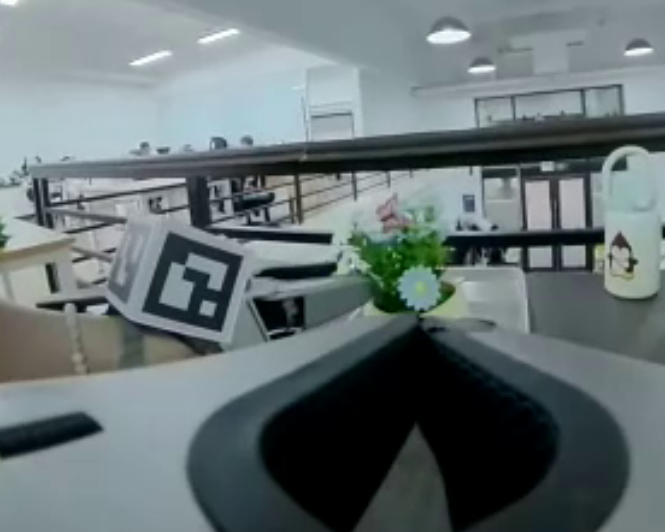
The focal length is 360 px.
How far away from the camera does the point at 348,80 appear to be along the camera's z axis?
16.588ft

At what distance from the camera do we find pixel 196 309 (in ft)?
0.795

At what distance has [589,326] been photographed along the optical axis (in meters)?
0.441

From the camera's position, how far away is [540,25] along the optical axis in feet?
14.773

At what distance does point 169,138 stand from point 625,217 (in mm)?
7521

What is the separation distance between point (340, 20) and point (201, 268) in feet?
15.487

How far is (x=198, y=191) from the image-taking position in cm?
111.7

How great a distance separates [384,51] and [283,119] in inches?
78.61

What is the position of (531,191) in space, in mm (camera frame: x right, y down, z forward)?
(4651, -1539, 7623)

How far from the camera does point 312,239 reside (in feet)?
3.108

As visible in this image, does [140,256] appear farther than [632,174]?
No

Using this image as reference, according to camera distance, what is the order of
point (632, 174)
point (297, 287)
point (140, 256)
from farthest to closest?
point (632, 174) → point (297, 287) → point (140, 256)

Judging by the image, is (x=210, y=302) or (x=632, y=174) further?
(x=632, y=174)

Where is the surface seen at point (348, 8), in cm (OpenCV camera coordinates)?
(6.5, -322.0, 384.1)

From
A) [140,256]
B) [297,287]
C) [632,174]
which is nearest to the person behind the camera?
[140,256]

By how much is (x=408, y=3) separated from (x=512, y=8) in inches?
72.25

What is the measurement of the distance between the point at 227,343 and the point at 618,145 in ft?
2.217

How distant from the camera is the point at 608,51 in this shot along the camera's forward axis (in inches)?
174.24

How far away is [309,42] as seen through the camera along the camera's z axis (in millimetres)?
3600

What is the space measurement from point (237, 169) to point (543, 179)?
8351 millimetres

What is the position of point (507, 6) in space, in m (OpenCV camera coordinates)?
(2.719, -4.041, 4.260)

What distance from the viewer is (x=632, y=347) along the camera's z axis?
363mm
